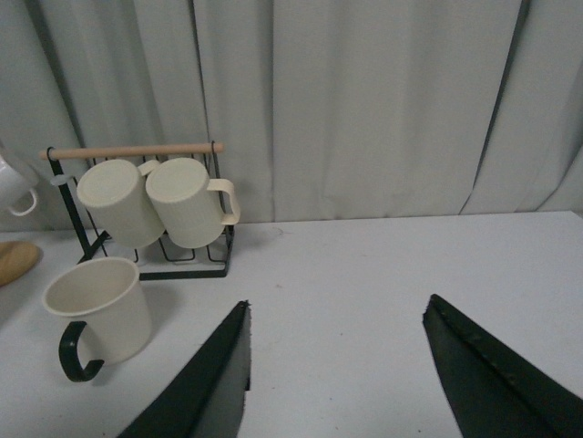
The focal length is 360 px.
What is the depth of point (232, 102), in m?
0.51
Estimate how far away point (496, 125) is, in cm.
54.9
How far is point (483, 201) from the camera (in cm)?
64.6
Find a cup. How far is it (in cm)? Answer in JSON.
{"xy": [112, 306], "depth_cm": 35.5}
